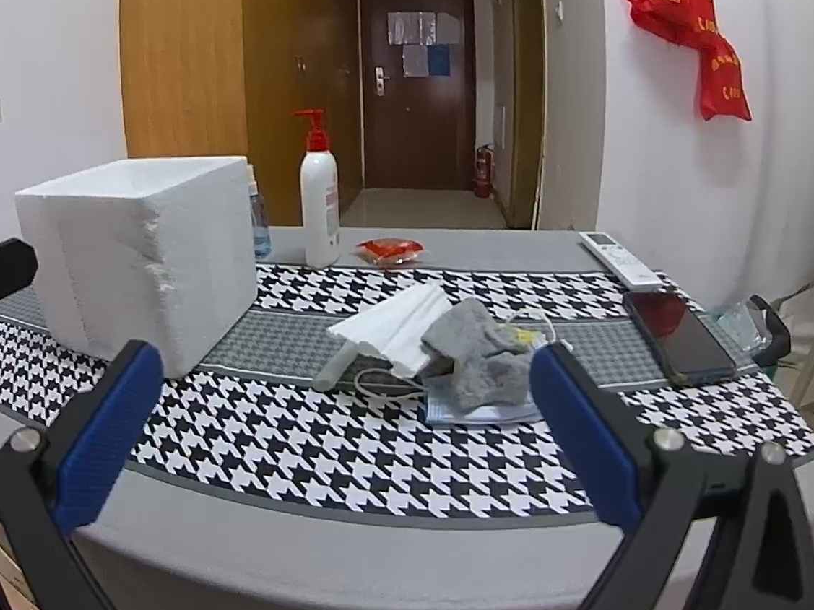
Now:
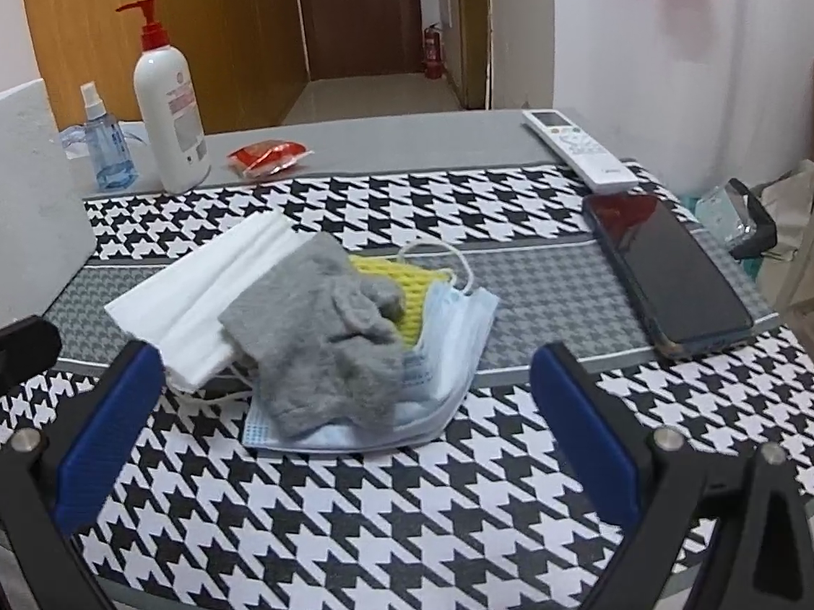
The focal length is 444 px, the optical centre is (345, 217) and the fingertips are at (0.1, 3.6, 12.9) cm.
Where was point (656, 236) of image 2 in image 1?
[673, 317]
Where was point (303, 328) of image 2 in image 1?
[472, 347]
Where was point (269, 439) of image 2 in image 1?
[445, 415]
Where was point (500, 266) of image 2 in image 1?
[569, 333]
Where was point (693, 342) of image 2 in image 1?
[693, 374]
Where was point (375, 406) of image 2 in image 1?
[519, 386]
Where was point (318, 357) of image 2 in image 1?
[478, 365]
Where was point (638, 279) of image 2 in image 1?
[659, 341]
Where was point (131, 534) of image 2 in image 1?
[347, 478]
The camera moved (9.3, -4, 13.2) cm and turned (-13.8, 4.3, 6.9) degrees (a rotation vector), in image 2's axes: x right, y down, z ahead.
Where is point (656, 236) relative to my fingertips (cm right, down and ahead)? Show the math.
Match in image 1: (673, 317)
Lens distortion: too large to triangulate
Estimated depth ≈ 25.9 cm
Right of the camera ≈ 22.2 cm
Down from the camera ≈ 1.4 cm
Offset = (right, down, depth) - fingertips = (22.2, 1.4, 25.9) - (0.1, 3.6, 12.9) = (22.1, -2.2, 13.0) cm
Is that point where the fingertips would close? no
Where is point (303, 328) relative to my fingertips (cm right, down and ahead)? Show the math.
Match in image 1: (472, 347)
Lens distortion: too large to triangulate
Estimated depth ≈ 18.9 cm
Right of the camera ≈ -1.8 cm
Down from the camera ≈ 4.9 cm
Offset = (right, down, depth) - fingertips = (-1.8, 4.9, 18.9) - (0.1, 3.6, 12.9) = (-1.9, 1.3, 6.0) cm
Is that point where the fingertips would close? no
